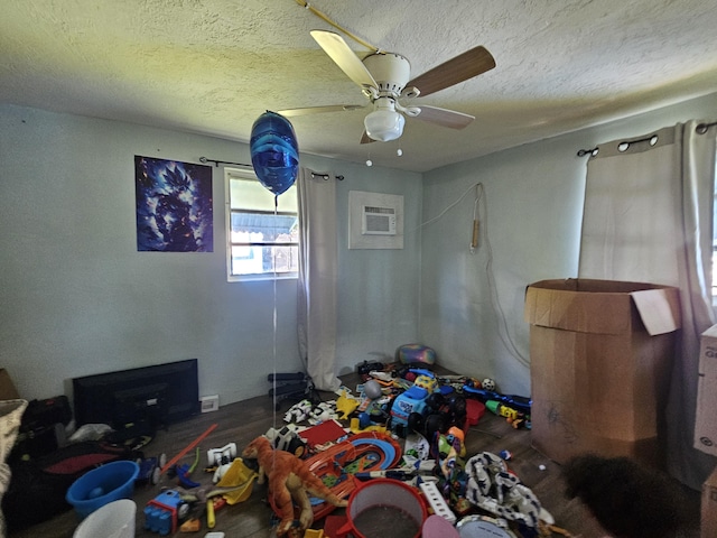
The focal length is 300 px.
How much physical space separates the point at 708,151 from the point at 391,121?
69.8 inches

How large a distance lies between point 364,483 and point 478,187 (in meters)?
2.60

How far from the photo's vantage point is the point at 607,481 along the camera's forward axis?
4.09ft

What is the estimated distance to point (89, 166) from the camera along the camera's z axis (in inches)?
79.2

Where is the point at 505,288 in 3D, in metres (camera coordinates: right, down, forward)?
(1.34, 0.18, 2.72)

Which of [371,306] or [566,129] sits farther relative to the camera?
[371,306]

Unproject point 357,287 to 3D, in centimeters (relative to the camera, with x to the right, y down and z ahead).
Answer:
(-1, 20, 319)

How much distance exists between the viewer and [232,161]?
8.13 feet

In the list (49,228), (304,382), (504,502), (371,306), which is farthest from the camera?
(371,306)

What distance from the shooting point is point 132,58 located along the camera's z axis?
1361mm

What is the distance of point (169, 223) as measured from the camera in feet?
7.43

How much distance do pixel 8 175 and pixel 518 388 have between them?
395 centimetres

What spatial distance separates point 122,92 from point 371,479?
2537mm

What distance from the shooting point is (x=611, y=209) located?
1.96 metres

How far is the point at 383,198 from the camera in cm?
326

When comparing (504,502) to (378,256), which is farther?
(378,256)

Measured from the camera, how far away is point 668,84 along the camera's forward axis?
1584 mm

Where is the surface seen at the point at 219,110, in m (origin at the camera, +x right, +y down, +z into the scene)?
(-0.88, -1.00, 1.90)

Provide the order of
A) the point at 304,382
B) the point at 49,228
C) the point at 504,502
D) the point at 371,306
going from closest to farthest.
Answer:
the point at 504,502
the point at 49,228
the point at 304,382
the point at 371,306

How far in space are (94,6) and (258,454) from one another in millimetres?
2175

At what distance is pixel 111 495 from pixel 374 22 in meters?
2.41

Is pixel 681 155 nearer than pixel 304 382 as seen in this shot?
Yes

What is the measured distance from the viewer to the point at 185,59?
1.37 m
